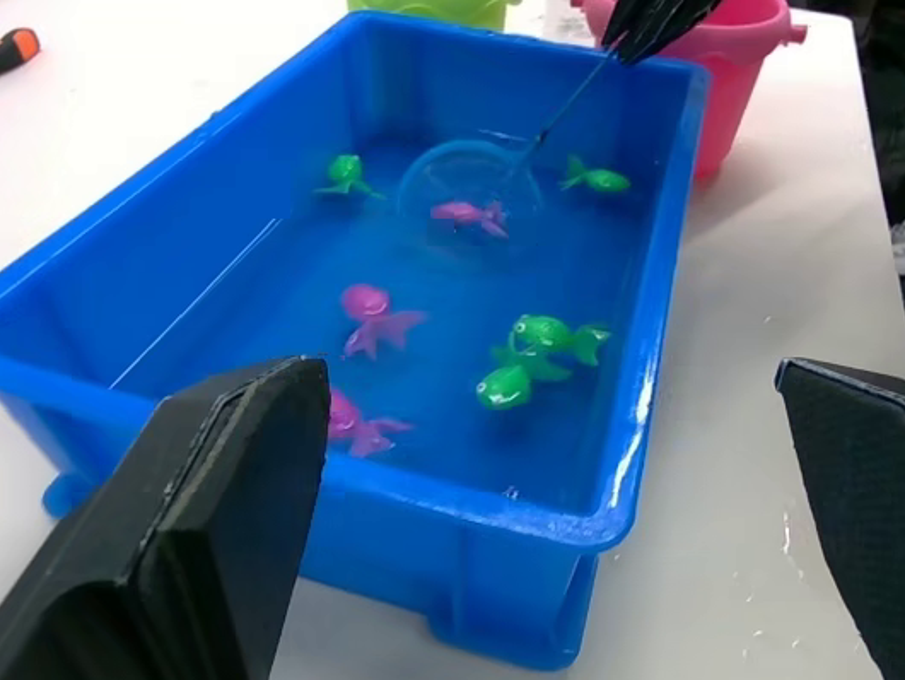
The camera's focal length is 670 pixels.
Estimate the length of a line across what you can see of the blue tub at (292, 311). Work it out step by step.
Actual size ≈ 18.5 cm
Opposite edges: (13, 264), (656, 374)
Apparent size = √((656 - 13)² + (374 - 264)²) = 652 px
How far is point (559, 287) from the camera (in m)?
0.29
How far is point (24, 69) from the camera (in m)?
0.44
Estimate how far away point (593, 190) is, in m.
0.35
